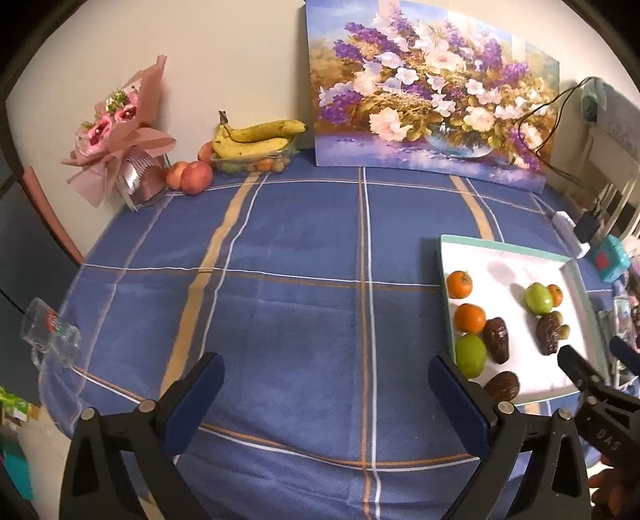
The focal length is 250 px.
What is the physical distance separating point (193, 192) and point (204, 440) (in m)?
0.464

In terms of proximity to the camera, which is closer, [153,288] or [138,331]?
[138,331]

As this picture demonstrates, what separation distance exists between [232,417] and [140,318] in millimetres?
210

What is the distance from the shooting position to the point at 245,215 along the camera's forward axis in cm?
39.4

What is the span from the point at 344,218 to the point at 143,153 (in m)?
0.419

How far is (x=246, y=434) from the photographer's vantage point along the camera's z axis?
0.666 feet

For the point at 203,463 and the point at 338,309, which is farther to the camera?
the point at 338,309

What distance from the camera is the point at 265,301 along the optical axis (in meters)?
0.297

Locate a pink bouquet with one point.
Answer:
[120, 132]

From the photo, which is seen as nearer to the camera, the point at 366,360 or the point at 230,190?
the point at 366,360

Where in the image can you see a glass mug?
[50, 334]

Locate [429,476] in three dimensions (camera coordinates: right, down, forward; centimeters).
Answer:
(10.3, 18.9, 16.5)

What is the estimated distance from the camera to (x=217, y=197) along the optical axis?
0.441 meters

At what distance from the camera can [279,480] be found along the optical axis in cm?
17.2

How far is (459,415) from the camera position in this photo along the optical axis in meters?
0.073

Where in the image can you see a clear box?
[257, 164]

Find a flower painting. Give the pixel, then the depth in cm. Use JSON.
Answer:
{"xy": [432, 108], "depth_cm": 36.1}

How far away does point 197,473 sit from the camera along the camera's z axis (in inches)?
6.68

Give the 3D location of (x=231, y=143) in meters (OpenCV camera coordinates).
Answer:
(-0.204, -0.303, 0.452)

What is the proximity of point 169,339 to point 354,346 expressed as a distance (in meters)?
0.236

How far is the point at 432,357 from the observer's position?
243 mm
